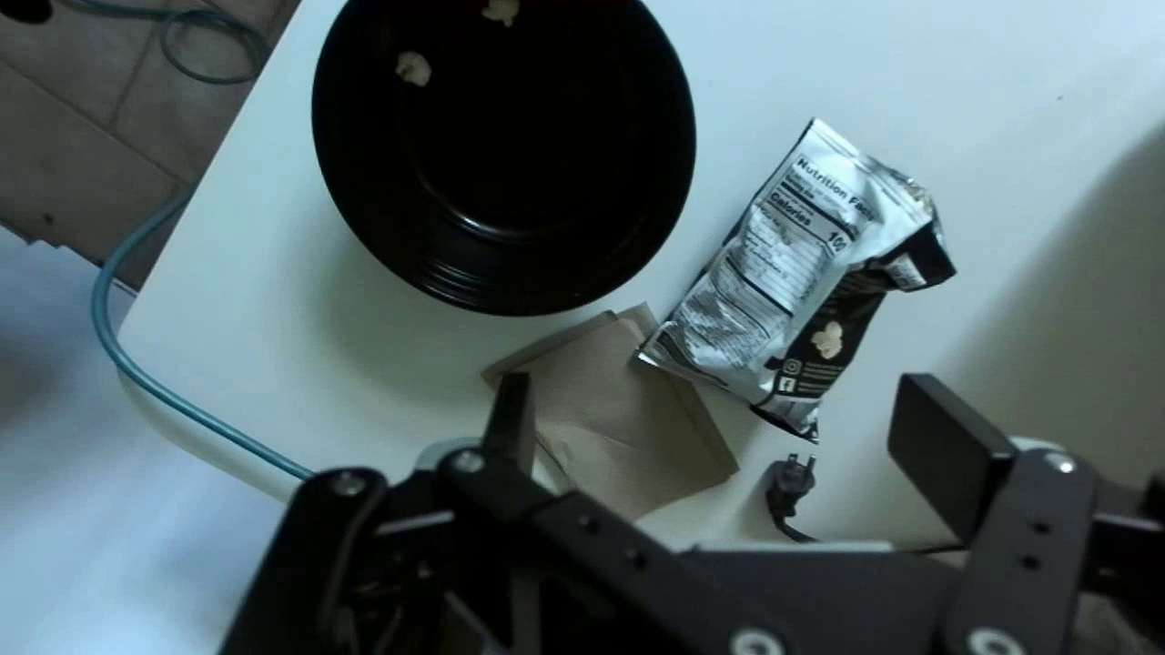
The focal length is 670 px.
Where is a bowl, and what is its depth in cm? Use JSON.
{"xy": [545, 137], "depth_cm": 36.2}
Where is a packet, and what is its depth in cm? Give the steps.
Pixel: (764, 265)
Endpoints: (733, 395), (901, 173)
Size in the image = √((901 - 733)² + (395 - 173)²) = 278 px
Physical size ≈ 15.1 cm
Depth = focal length × physical size / size in the image = 670 × 15.1 / 278 = 36.4 cm
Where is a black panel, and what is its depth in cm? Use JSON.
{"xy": [851, 318], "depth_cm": 36.5}
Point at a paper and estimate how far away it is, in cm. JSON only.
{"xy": [628, 418], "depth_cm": 46.4}
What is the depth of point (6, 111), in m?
1.15
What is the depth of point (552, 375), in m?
0.45
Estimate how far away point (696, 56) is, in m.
0.34
